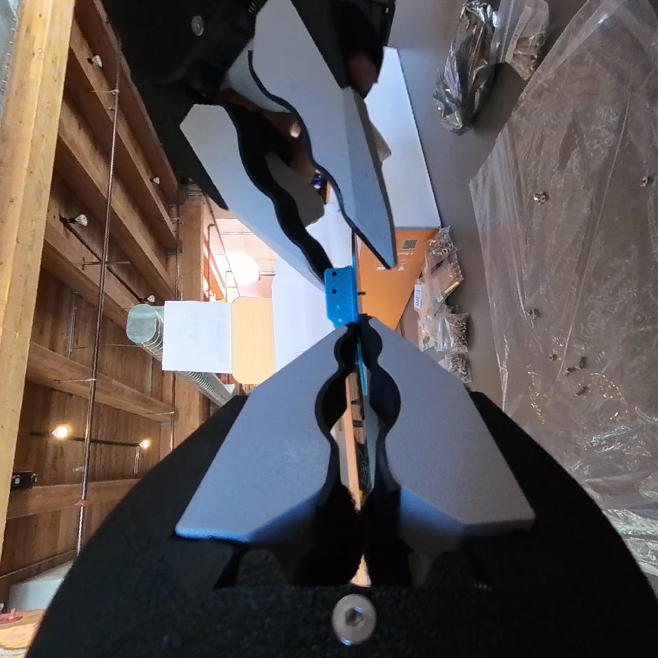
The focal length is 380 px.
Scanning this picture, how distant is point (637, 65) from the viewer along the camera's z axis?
17.7 cm

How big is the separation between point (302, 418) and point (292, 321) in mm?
905

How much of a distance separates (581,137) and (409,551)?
0.24 meters

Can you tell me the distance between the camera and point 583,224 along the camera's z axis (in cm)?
21.0

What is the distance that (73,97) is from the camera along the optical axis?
17.343ft

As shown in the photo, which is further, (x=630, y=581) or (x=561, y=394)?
(x=561, y=394)

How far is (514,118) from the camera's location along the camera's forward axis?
0.28m

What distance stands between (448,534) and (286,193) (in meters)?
0.15

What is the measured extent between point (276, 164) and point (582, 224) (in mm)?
174

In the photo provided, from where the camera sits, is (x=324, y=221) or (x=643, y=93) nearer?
(x=643, y=93)

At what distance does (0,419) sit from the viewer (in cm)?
256.4

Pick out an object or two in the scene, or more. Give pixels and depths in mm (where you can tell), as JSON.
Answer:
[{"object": "blue bracket", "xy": [341, 296], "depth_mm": 156}, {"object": "orange card", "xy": [393, 293], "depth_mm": 517}, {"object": "clear plastic bag", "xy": [642, 274]}]

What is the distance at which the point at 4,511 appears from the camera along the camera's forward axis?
2507 millimetres

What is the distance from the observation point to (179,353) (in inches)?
51.17

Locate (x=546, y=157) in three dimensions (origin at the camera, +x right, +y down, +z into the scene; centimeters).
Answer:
(14.3, -11.0, 24.3)

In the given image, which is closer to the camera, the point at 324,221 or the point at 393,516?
the point at 393,516

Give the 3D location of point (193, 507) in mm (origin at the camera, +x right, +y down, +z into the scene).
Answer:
(-24, 33, 68)

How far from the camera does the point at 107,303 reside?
5.21 meters
